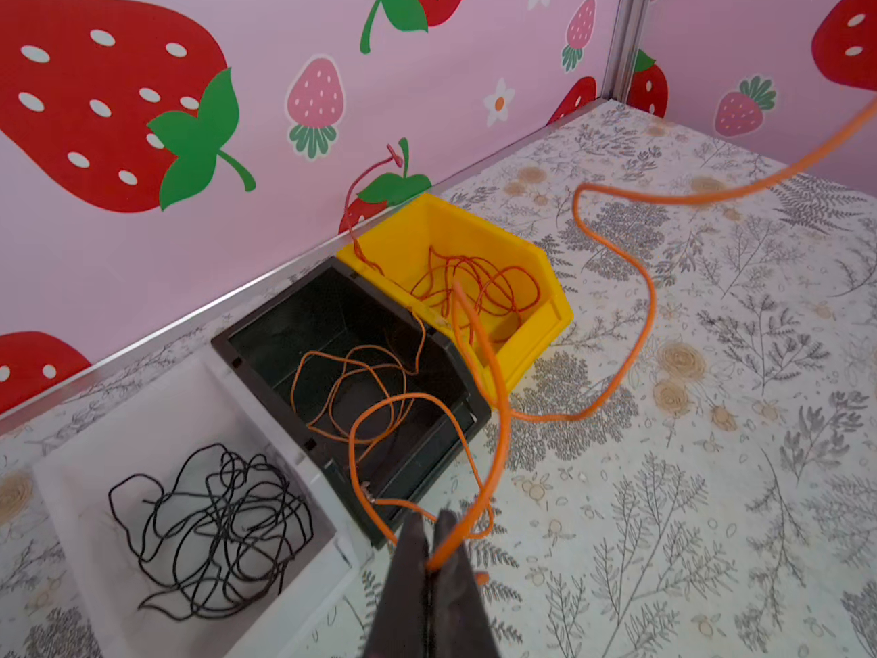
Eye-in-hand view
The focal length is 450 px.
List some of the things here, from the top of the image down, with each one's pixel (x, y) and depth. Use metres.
- yellow plastic bin: [400, 244], 0.454 m
- black plastic bin: [333, 310], 0.420 m
- black cable: [252, 525], 0.326 m

